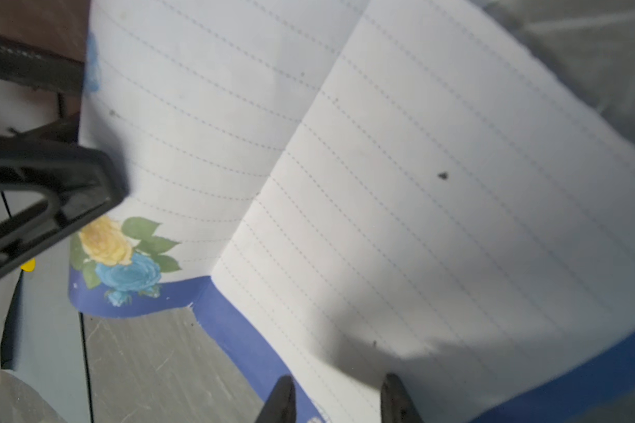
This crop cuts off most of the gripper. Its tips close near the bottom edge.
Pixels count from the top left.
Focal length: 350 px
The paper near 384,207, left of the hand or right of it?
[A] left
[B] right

[B] right

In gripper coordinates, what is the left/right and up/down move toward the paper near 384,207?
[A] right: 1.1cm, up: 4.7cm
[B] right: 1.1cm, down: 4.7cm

[A] right: 1.1cm, up: 4.7cm

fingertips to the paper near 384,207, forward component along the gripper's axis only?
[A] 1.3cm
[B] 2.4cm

[A] 1.3cm

